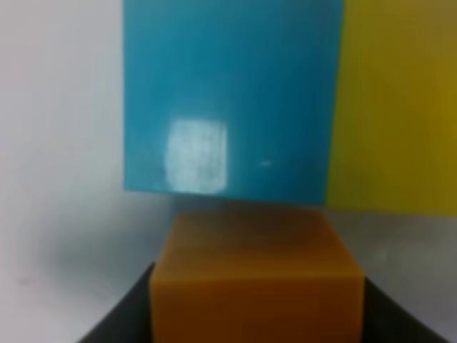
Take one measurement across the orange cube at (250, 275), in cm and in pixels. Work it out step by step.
Real span ~ 4.4 cm
Edge pixels: (152, 275), (363, 275)
Apparent span = 363 - 152 = 211 px
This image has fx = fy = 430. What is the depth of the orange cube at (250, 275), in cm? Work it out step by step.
Distance = focal length * real span / apparent span = 430 * 4.4 / 211 = 9.0 cm
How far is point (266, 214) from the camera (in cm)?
12.8
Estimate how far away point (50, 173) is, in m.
0.13
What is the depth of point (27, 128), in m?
0.13
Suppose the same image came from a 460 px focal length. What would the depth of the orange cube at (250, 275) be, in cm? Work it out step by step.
Distance = focal length * real span / apparent span = 460 * 4.4 / 211 = 9.6 cm
